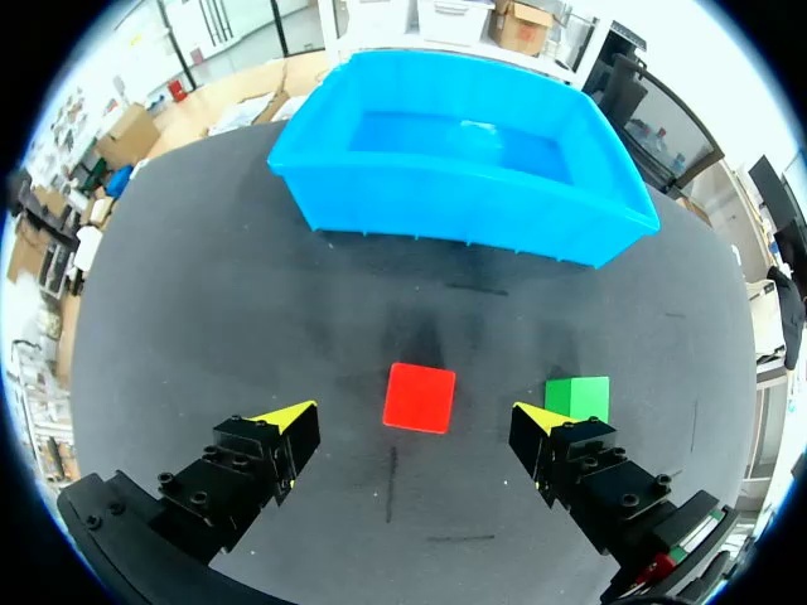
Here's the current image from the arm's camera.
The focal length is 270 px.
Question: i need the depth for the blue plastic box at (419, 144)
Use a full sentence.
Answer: The camera sees the blue plastic box at (419, 144) at a depth of 7.8 in.

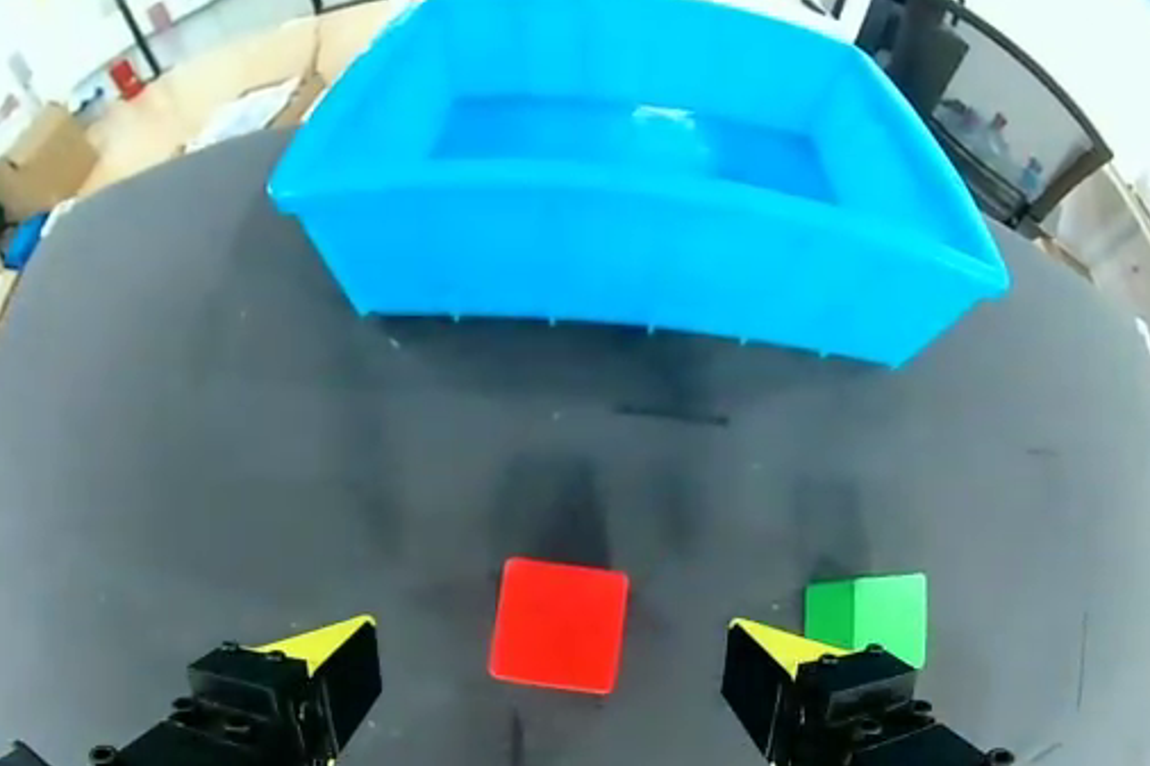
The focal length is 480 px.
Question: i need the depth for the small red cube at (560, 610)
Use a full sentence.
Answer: The camera sees the small red cube at (560, 610) at a depth of 4.3 in.

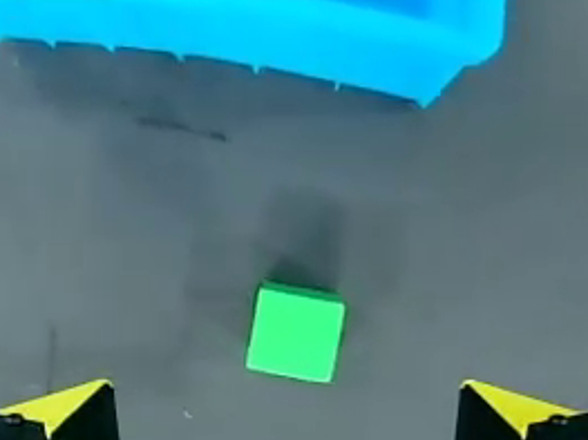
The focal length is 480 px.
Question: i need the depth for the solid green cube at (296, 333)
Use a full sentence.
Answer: The camera sees the solid green cube at (296, 333) at a depth of 6.3 in.

